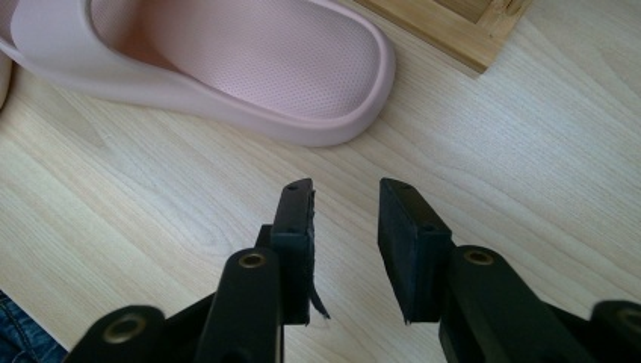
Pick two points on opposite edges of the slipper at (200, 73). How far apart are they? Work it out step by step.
Physical size ≈ 22.6 cm
Opposite edges: (35, 73), (392, 73)
Apparent size = 392 − 35 = 357 px
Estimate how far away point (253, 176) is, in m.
0.216
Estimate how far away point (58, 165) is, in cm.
23.2
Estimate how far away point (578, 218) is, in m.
0.193
